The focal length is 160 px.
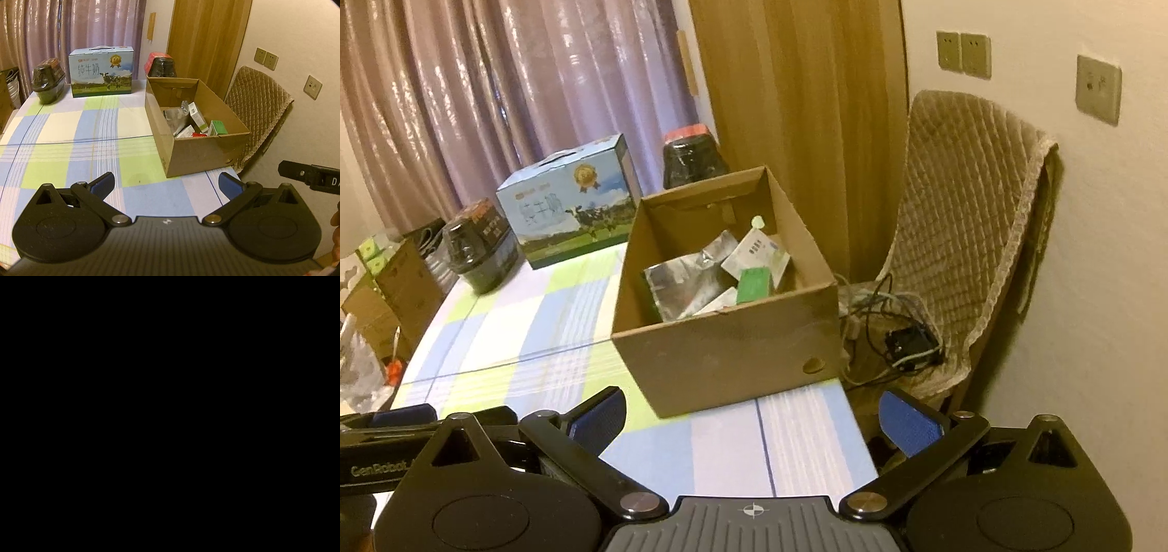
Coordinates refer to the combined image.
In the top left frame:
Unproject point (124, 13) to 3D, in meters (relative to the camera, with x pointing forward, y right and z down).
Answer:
(1.055, -0.388, -1.090)

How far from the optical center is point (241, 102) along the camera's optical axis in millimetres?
822

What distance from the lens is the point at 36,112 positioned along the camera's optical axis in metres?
0.494

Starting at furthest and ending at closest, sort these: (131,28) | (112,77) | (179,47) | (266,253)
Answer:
(131,28) → (179,47) → (112,77) → (266,253)

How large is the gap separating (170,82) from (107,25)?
106.1cm

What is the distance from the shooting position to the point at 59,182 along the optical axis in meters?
0.320

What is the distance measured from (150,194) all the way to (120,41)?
1399 mm

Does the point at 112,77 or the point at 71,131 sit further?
the point at 112,77

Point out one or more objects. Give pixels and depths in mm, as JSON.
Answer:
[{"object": "quilt-covered chair", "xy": [255, 110], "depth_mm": 743}, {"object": "green carton", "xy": [219, 127], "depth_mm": 385}, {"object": "blue milk carton case", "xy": [102, 72], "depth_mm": 586}, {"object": "silver foil pouch", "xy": [176, 119], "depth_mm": 454}, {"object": "open cardboard box", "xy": [204, 153], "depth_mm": 354}, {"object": "checked tablecloth", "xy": [74, 136], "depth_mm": 444}]

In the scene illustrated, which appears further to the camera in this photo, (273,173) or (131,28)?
(131,28)

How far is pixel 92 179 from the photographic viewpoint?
35.3cm

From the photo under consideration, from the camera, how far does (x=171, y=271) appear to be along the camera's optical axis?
3.6 cm

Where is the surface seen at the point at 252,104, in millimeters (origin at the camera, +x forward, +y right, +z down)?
(752, 457, -169)

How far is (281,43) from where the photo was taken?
1.721 ft

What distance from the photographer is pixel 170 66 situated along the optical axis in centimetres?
60.7

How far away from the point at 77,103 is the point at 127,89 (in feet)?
0.755

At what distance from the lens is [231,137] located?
1.110 ft

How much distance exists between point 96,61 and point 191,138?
511 mm
